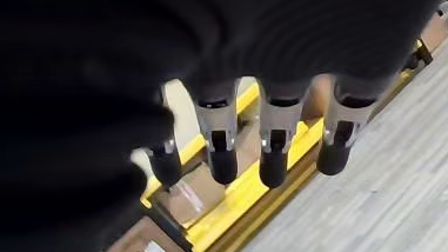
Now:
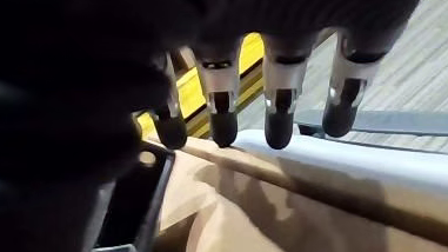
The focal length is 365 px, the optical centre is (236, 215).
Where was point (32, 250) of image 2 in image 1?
on the gripper
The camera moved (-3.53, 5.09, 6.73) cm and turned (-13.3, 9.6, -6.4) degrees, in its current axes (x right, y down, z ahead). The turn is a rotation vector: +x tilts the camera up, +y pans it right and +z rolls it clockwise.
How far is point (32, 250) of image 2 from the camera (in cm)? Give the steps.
In image 1: it moves with the camera, so can't triangulate
Depth by eye ≈ 6.2 cm
